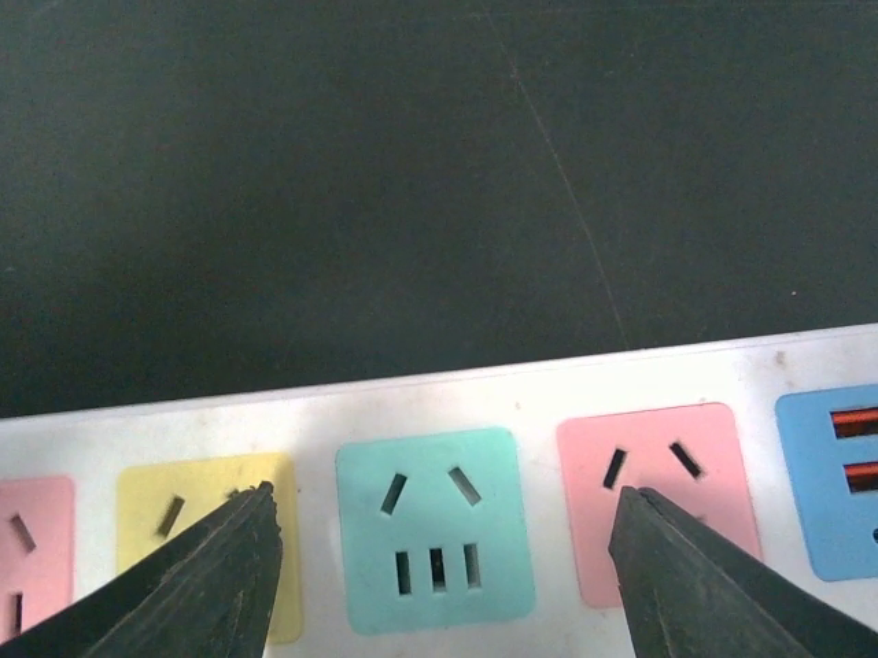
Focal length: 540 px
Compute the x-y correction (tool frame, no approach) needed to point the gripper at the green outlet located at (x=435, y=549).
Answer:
Left by 0.2 cm, then down by 0.7 cm.
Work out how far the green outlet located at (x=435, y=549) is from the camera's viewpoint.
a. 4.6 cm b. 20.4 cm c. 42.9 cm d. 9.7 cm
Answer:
d. 9.7 cm
